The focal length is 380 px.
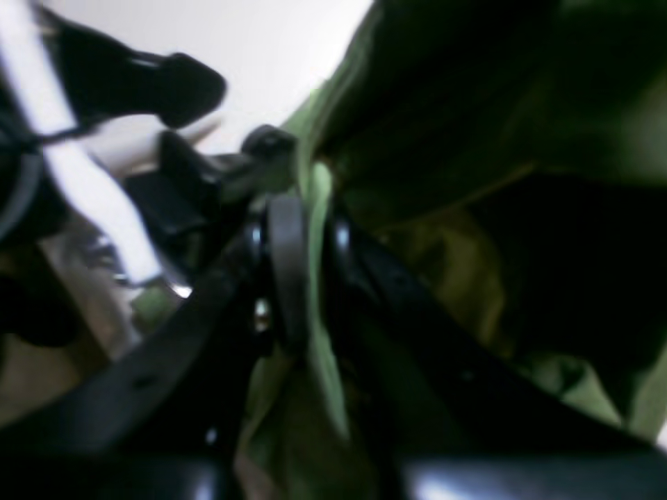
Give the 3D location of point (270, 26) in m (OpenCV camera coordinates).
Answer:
(-0.037, -0.132, 0.222)

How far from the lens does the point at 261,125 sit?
0.212 m

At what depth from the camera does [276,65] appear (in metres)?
0.218

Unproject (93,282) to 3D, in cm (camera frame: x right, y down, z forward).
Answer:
(-12.8, 1.8, 19.5)

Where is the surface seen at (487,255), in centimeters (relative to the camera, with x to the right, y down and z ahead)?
(7.7, 0.3, 19.7)

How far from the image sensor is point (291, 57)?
0.719 feet

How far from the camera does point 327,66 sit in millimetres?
219

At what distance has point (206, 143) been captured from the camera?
21.1 cm

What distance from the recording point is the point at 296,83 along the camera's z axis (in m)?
0.216

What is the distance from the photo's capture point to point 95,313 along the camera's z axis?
0.193 meters

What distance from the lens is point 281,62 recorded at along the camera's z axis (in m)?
0.219

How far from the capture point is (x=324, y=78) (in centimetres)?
21.7
